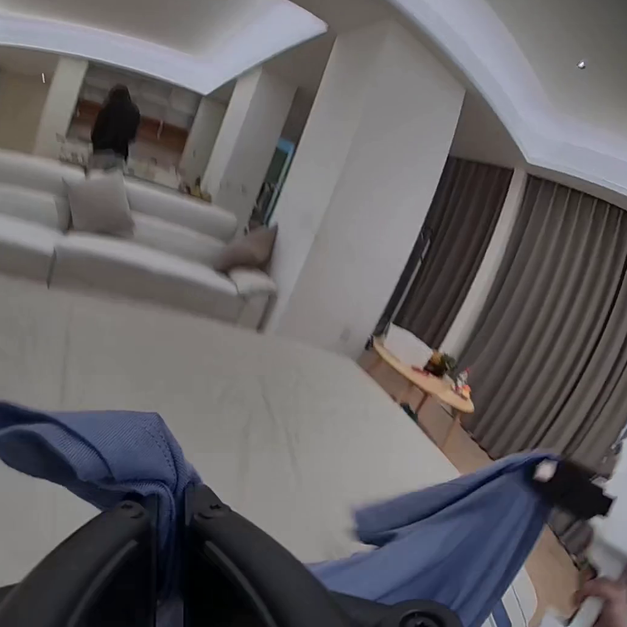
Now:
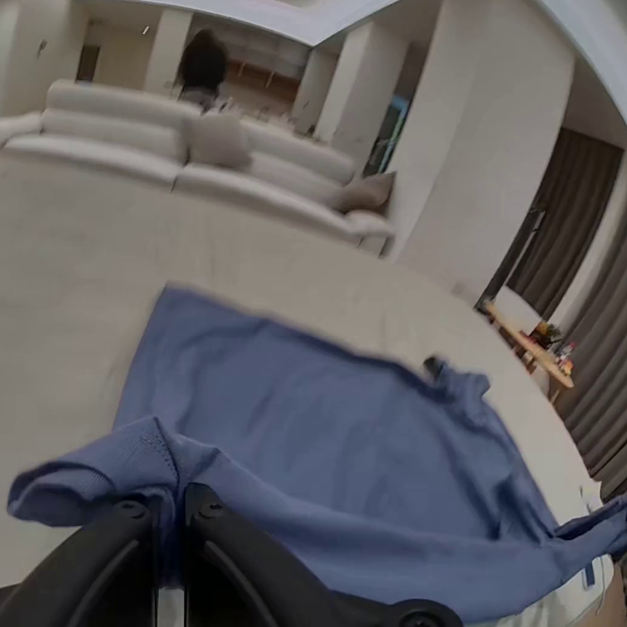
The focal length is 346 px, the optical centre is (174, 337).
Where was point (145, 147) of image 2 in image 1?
[27, 215]
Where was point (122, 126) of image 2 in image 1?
[4, 192]
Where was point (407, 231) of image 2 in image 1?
[289, 286]
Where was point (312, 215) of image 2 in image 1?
[194, 280]
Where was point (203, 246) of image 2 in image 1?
[52, 373]
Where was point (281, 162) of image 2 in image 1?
[164, 223]
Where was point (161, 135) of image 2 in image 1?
[43, 201]
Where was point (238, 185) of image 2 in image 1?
[118, 254]
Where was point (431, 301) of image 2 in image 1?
[308, 373]
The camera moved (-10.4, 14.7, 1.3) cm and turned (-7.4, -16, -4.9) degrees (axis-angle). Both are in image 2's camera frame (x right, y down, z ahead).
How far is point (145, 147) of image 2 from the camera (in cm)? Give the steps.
Match in image 1: (27, 215)
Lens distortion: too large to triangulate
Depth by eye ≈ 214.5 cm
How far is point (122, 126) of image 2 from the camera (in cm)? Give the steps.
Match in image 1: (4, 192)
Lens distortion: too large to triangulate
Depth by eye ≈ 211.9 cm
